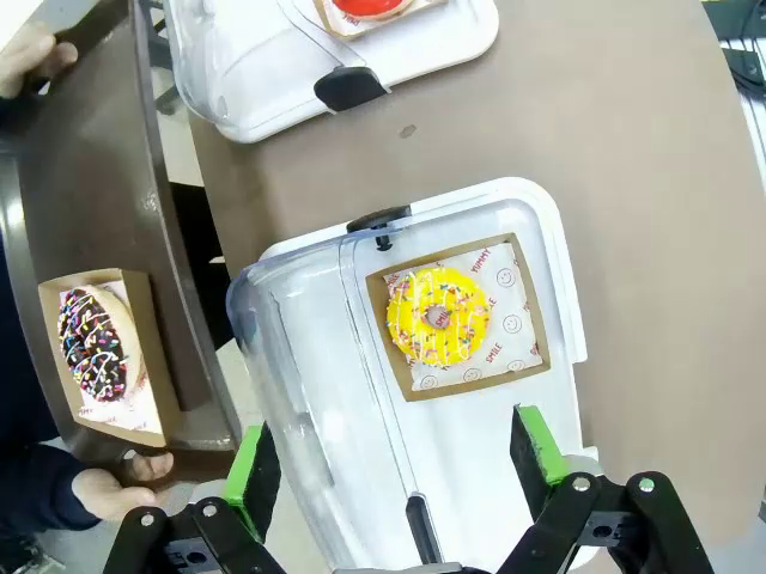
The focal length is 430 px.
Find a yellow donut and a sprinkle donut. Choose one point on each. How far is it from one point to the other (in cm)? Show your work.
Yellow donut: pixel (437, 295), depth ≈ 38.2 cm
Sprinkle donut: pixel (97, 329), depth ≈ 28.0 cm
Gap across the image ≈ 26.7 cm
Depth gap = 38.2 − 28.0 = 10.2 cm
Total distance = √(gap across the image² + depth gap²) = √(26.7² + 10.2²) = 28.6 cm
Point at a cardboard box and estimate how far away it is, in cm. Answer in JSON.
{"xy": [139, 304], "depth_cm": 27.3}
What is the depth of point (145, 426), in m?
0.286
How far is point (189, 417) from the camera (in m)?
0.298
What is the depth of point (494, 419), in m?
0.420
